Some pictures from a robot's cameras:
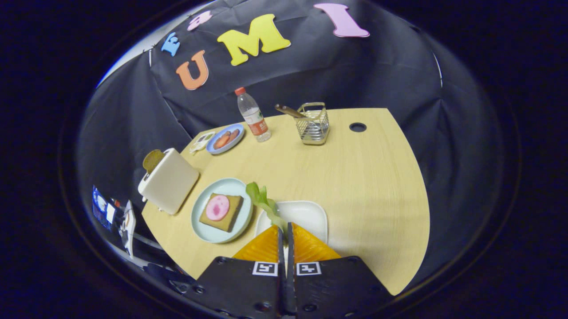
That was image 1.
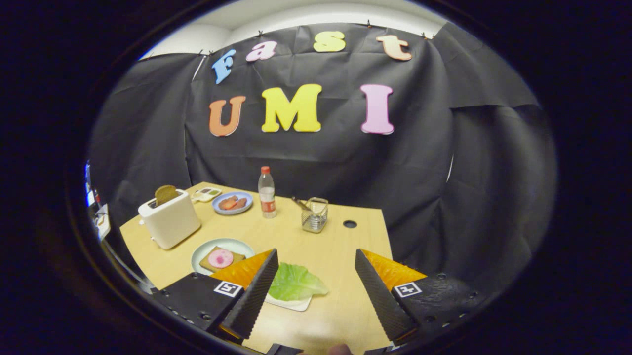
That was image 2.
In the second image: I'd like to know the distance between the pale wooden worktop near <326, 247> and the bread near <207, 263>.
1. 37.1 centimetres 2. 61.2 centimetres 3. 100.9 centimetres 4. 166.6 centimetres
1. 37.1 centimetres
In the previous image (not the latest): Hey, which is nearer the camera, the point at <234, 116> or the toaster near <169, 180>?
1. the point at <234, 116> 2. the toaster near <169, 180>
2. the toaster near <169, 180>
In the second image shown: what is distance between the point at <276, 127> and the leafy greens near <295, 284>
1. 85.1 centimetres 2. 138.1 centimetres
1. 85.1 centimetres
